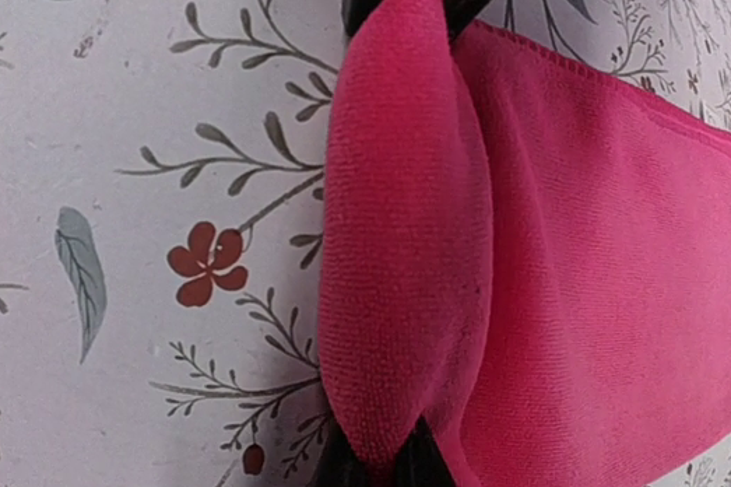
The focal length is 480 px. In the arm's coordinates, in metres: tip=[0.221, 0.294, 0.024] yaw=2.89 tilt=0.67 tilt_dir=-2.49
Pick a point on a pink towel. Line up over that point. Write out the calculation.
Pink towel: at (548, 241)
Spot straight below the gripper: (350, 408)
Gap right in the image ~ 0.062 m
Gap up in the image ~ 0.039 m
Image right, in the arm's axes = (cos(yaw), sin(yaw)) = (cos(2.89), sin(2.89)) = (-0.969, 0.249)
Image up, in the arm's axes = (-sin(yaw), cos(yaw)) = (-0.249, -0.969)
Move = gap right * image right + gap up * image up = 0.062 * (-0.969, 0.249) + 0.039 * (-0.249, -0.969) = (-0.070, -0.022) m
New position = tip + move = (0.221, 0.294) + (-0.070, -0.022) = (0.151, 0.272) m
Length of the move = sqrt((-0.070)**2 + (-0.022)**2) = 0.073 m
Lined up before the move (within 0.02 m)? 0.073 >= 0.02, so no
